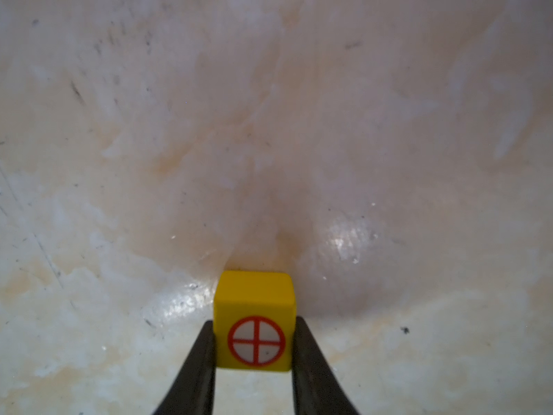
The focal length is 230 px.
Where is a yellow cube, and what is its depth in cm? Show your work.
Location: (255, 297)
Endpoints: (213, 318), (295, 323)
Size in the image = √((295 − 213)² + (323 − 318)²) = 82 px
Physical size ≈ 2.9 cm
Depth = focal length × physical size / size in the image = 230 × 2.9 / 82 = 8.1 cm
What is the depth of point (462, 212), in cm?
8.8
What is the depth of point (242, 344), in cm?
8.4
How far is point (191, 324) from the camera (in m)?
0.108
